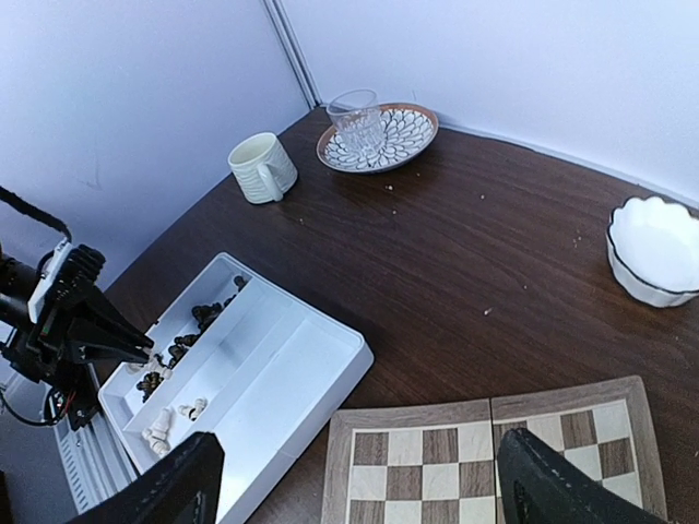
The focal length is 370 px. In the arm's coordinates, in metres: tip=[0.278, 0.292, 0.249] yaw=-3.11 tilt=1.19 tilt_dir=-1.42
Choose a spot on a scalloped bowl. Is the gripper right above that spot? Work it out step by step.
Scalloped bowl: pixel (651, 234)
Spot straight below the gripper: (440, 507)
Gap right in the picture ≈ 0.295 m
Gap up in the picture ≈ 0.230 m
Picture right, in the arm's axes = (cos(yaw), sin(yaw)) = (cos(-3.11), sin(-3.11)) = (-1.000, -0.032)
Picture up, in the arm's axes = (-sin(yaw), cos(yaw)) = (0.032, -1.000)
Move = gap right × picture right + gap up × picture up = 0.295 × (-1.000, -0.032) + 0.230 × (0.032, -1.000) = (-0.288, -0.239) m
Goal = tip + move = (0.278, 0.292) + (-0.288, -0.239) = (-0.010, 0.053) m
Distance to move = √((-0.288)² + (-0.239)²) = 0.374 m
Lined up (within 0.02 m)? 0.374 ≥ 0.02, so no
